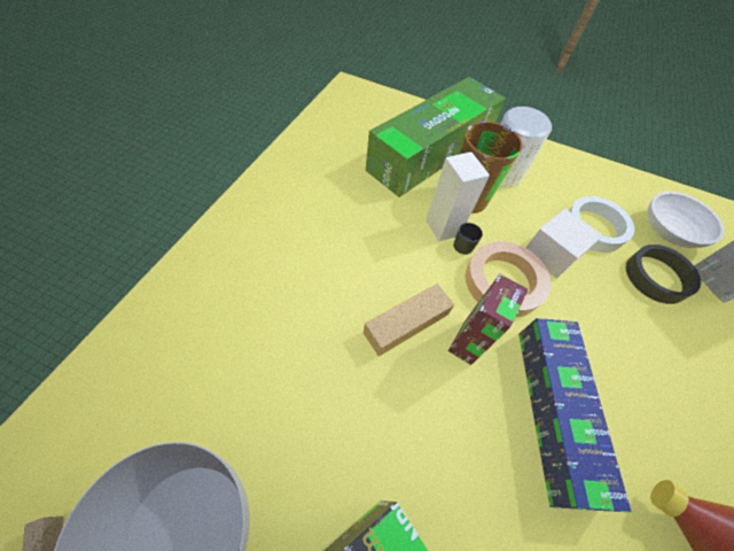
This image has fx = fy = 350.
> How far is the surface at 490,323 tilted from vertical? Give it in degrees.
1
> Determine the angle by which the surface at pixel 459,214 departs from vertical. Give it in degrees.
0
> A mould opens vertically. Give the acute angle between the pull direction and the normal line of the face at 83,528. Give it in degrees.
84
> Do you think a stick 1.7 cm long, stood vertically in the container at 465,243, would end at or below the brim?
Yes
